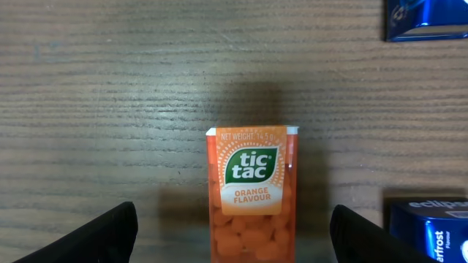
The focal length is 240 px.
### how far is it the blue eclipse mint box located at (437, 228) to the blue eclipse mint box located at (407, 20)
My estimate is 0.081 m.

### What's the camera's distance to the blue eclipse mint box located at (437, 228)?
It's 0.088 m away.

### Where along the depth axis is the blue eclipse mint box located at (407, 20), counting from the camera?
About 0.092 m from the camera.

